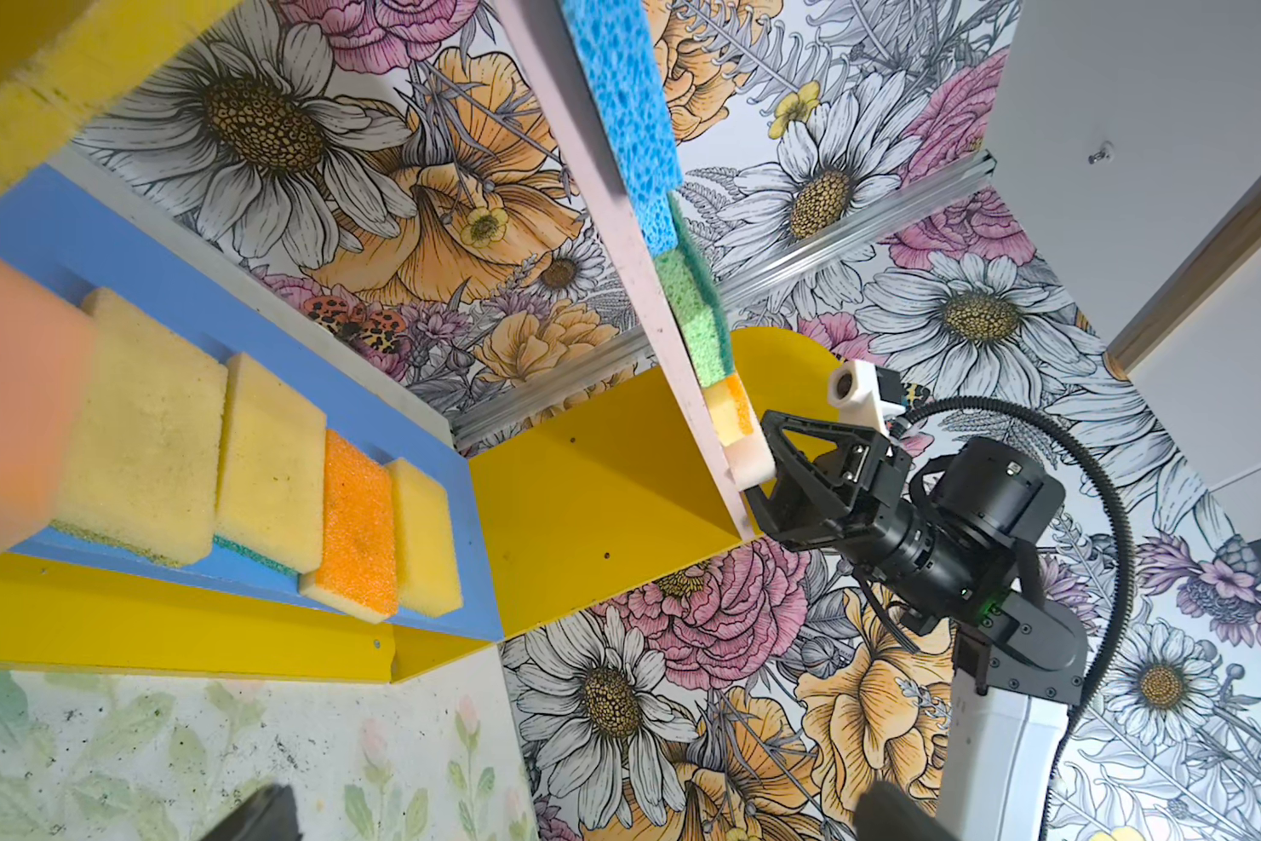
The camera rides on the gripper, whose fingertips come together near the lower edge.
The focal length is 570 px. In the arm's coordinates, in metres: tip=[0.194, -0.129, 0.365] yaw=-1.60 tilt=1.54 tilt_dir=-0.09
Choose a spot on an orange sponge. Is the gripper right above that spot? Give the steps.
Orange sponge: pixel (353, 584)
Spot straight below the gripper: left of the picture
Offset right in the picture ≈ 0.065 m
Offset up in the picture ≈ 0.240 m
Picture right, in the arm's axes = (cos(yaw), sin(yaw)) = (cos(-1.60), sin(-1.60)) = (-0.029, -1.000)
Picture up, in the arm's axes = (-sin(yaw), cos(yaw)) = (1.000, -0.029)
Move = offset right × picture right + offset up × picture up = 0.065 × (-0.029, -1.000) + 0.240 × (1.000, -0.029) = (0.238, -0.072) m
Goal = tip + move = (0.194, -0.129) + (0.238, -0.072) = (0.432, -0.201) m
Distance to move = √(0.238² + (-0.072)²) = 0.249 m
Lined up (within 0.02 m)? 0.249 ≥ 0.02, so no
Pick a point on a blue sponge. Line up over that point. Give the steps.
Blue sponge: pixel (614, 58)
Spot straight below the gripper: left of the picture
Offset right in the picture ≈ -0.088 m (measured parallel to the ground, though from here the point appears right of the landing spot)
Offset up in the picture ≈ 0.100 m
Picture right, in the arm's axes = (cos(yaw), sin(yaw)) = (cos(-1.60), sin(-1.60)) = (-0.029, -1.000)
Picture up, in the arm's axes = (-sin(yaw), cos(yaw)) = (1.000, -0.029)
Move = offset right × picture right + offset up × picture up = -0.088 × (-0.029, -1.000) + 0.100 × (1.000, -0.029) = (0.103, 0.085) m
Goal = tip + move = (0.194, -0.129) + (0.103, 0.085) = (0.297, -0.044) m
Distance to move = √(0.103² + 0.085²) = 0.134 m
Lined up already (within 0.02 m)? 0.134 ≥ 0.02, so no
